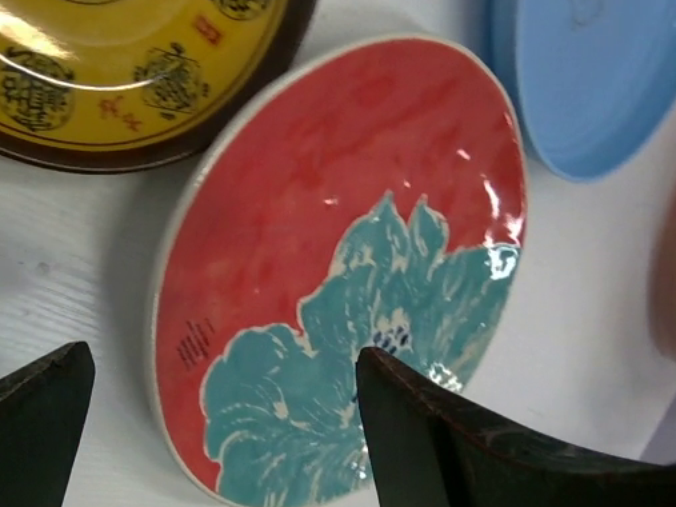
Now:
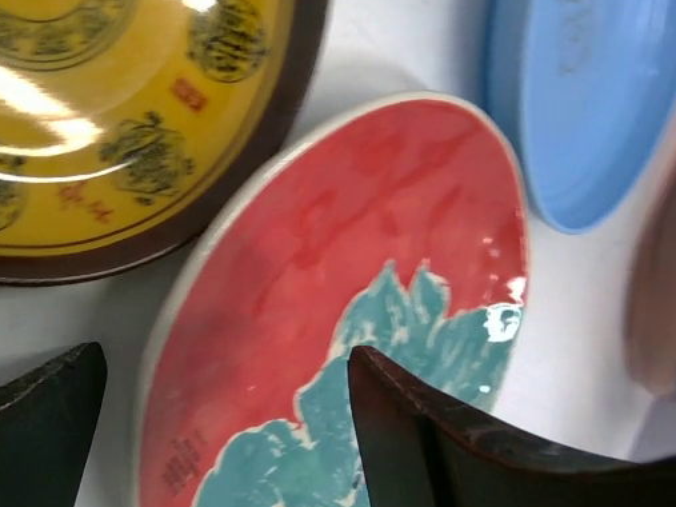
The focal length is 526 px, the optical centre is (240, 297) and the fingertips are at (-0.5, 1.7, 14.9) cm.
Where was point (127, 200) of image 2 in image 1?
[153, 114]
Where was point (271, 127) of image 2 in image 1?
[275, 58]
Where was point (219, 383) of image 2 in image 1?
[226, 281]
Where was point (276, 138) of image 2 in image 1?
[279, 67]
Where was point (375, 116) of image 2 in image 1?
[369, 51]
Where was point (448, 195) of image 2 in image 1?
[445, 134]
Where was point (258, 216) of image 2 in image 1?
[260, 133]
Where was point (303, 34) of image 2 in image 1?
out of view
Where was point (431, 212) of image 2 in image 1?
[428, 149]
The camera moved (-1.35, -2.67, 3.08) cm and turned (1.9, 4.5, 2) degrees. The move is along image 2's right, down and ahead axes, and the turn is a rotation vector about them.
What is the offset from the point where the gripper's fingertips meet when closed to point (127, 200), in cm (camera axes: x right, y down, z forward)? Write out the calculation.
Same point in image 1: (153, 114)
Lens distortion: small
Without the rotation = (153, 114) rotated by (-1.9, -4.5, -2) degrees = (105, 134)
Shift in y = 134 - 200 = -66 px
Pixels from centre = 134 - 297 = -163 px
Depth = (focal length * move down - pixels from centre * move ahead) / shift = (526 * (-2.67) - (-163) * 3.08) / (-66) = (-1404.42 - (-502.04)) / (-66) = -902.38 / (-66) = 13.7 cm
Right of the camera = (x - centre x) * depth / focal length = (127 - 240) * 13.7 / 526 = -2.9 cm
Down from the camera = (y - centre y) * depth / focal length = (200 - 297) * 13.7 / 526 = -2.5 cm
Offset = (right, down, depth) - fingertips = (-2.9, -2.5, 13.7) - (-0.5, 1.7, 14.9) = (-2.4, -4.2, -1.2) cm
If I closed now, would that point be between the fingertips? no
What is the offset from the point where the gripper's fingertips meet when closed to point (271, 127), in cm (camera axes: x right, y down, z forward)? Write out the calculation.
Same point in image 1: (275, 58)
Lens distortion: small
Without the rotation = (275, 58) rotated by (-1.9, -4.5, -2) degrees = (226, 79)
Shift in y = 79 - 127 = -48 px
Pixels from centre = 79 - 297 = -218 px
Depth = (focal length * move down - pixels from centre * move ahead) / shift = (526 * (-2.67) - (-218) * 3.08) / (-48) = (-1404.42 - (-671.44)) / (-48) = -732.98 / (-48) = 15.3 cm
Right of the camera = (x - centre x) * depth / focal length = (271 - 240) * 15.3 / 526 = 0.9 cm
Down from the camera = (y - centre y) * depth / focal length = (127 - 297) * 15.3 / 526 = -4.9 cm
Offset = (right, down, depth) - fingertips = (0.9, -4.9, 15.3) - (-0.5, 1.7, 14.9) = (1.4, -6.6, 0.4) cm
If I closed now, would that point be between the fingertips? no
